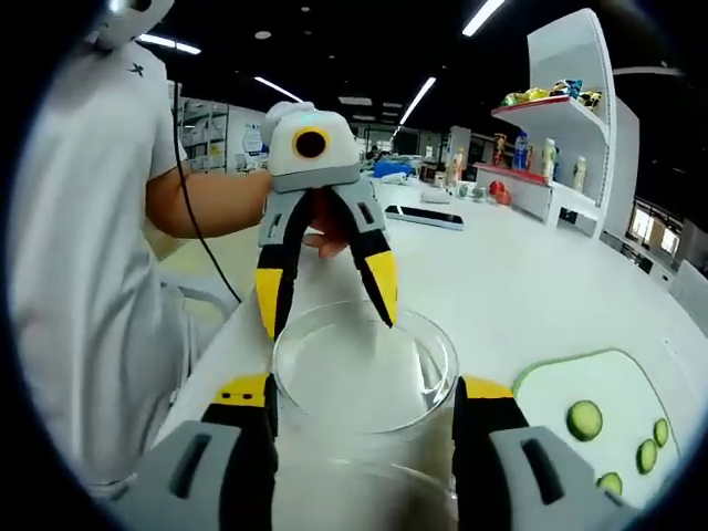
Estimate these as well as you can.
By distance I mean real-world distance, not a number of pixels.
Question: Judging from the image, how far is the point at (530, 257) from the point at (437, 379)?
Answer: 13 inches

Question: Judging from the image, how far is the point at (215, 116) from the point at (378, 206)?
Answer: 216 inches

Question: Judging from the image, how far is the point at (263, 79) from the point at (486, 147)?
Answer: 224 inches

